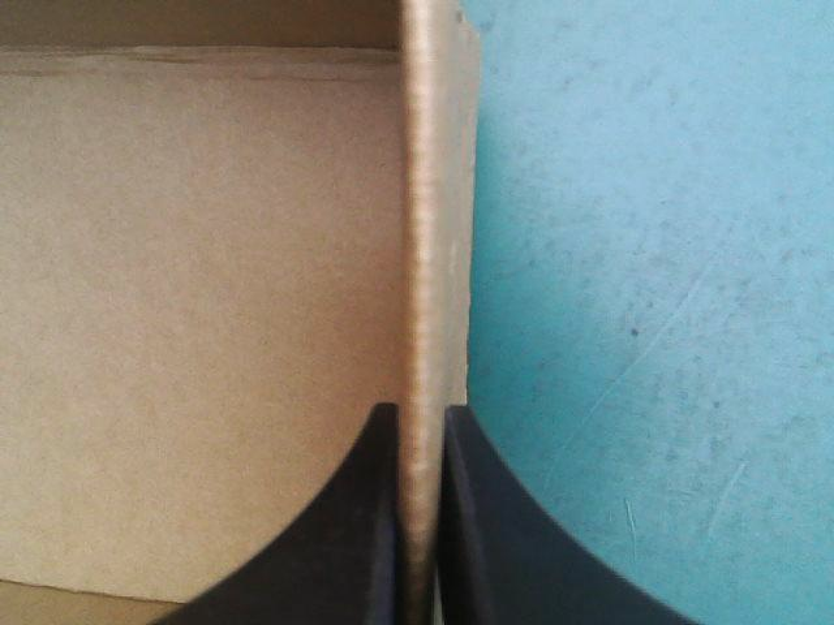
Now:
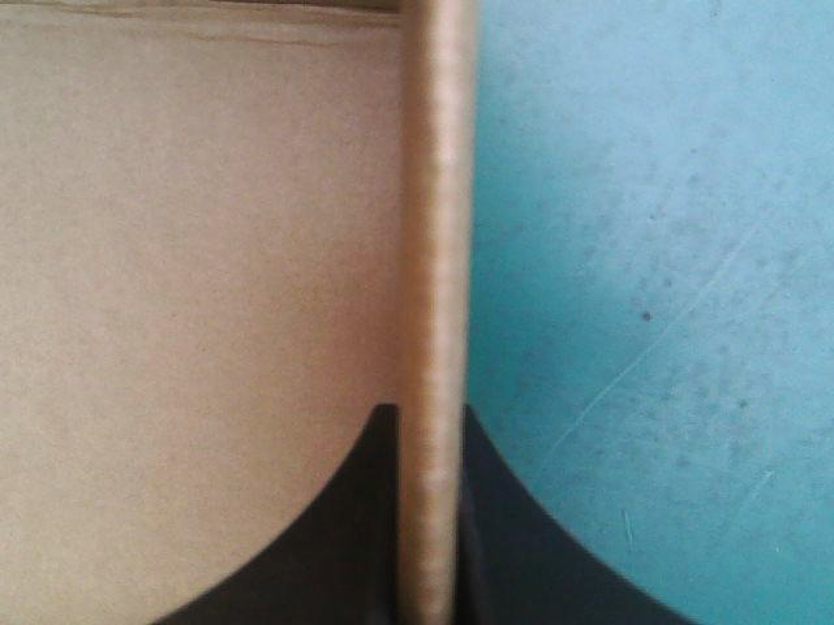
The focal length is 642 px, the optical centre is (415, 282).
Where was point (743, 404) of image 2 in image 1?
[717, 404]
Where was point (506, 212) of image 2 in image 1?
[521, 251]
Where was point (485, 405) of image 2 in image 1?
[507, 409]
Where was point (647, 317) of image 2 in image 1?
[635, 332]
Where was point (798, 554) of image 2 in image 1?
[774, 536]
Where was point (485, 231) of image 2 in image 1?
[505, 265]
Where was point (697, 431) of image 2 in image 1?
[682, 428]
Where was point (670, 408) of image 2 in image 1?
[658, 408]
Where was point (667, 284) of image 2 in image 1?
[650, 306]
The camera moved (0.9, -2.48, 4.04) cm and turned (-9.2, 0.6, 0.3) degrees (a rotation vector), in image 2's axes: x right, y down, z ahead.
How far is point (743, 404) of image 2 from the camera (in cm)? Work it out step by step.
Same point in image 1: (717, 404)
Lens distortion: small
Without the rotation = (717, 404) rotated by (9.2, -0.6, -0.3) degrees = (704, 298)
Disparity in y = 298 - 404 = -106 px
Pixels from centre = 298 - 282 = 16 px
Depth = (focal length * move down - pixels from centre * move ahead) / disparity = (642 * (-2.48) - 16 * 4.04) / (-106) = (-1592.16 - 64.64) / (-106) = -1656.8 / (-106) = 15.6 cm
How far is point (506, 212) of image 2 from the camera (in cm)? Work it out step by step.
Same point in image 1: (521, 251)
Lens distortion: small
Without the rotation = (521, 251) rotated by (9.2, -0.6, -0.3) degrees = (516, 146)
Disparity in y = 146 - 212 = -66 px
Pixels from centre = 146 - 282 = -136 px
Depth = (focal length * move down - pixels from centre * move ahead) / disparity = (642 * (-2.48) - (-136) * 4.04) / (-66) = (-1592.16 - (-549.44)) / (-66) = -1042.72 / (-66) = 15.8 cm
